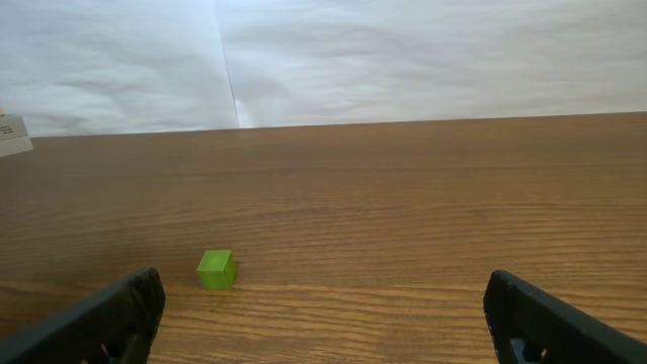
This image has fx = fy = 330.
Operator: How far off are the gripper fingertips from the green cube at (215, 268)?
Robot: 238 millimetres.
